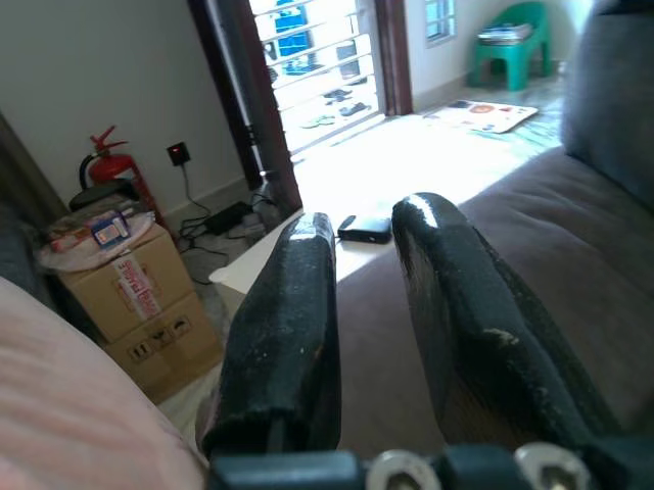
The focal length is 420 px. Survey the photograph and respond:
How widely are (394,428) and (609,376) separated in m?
0.22

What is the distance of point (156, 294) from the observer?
0.97 meters

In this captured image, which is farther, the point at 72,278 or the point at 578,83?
the point at 72,278

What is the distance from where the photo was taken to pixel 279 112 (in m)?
0.96

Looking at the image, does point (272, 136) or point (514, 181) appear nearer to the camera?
point (514, 181)

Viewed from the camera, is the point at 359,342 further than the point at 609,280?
No

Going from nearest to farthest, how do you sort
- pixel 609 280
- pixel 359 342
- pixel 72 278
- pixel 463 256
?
pixel 463 256 < pixel 359 342 < pixel 609 280 < pixel 72 278

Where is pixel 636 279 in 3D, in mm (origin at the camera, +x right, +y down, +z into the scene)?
(325, 46, 430)

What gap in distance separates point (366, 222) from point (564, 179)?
432 millimetres

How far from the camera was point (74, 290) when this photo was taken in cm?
85.3

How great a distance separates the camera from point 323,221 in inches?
3.42

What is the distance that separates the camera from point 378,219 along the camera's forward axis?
2.948ft

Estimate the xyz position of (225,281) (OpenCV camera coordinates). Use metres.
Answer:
(-0.207, 0.094, 0.854)

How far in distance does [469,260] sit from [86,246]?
3.415ft

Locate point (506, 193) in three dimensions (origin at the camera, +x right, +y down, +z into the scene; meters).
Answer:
(0.231, -0.054, 0.527)

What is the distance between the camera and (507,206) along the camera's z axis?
49.7 centimetres

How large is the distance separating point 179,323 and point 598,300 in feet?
2.96

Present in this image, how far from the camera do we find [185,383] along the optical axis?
3.593 feet

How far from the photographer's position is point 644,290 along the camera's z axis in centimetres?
42.7

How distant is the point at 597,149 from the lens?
1.717 ft

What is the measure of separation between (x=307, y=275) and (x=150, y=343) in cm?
105.0

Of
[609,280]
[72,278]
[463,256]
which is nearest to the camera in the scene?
[463,256]
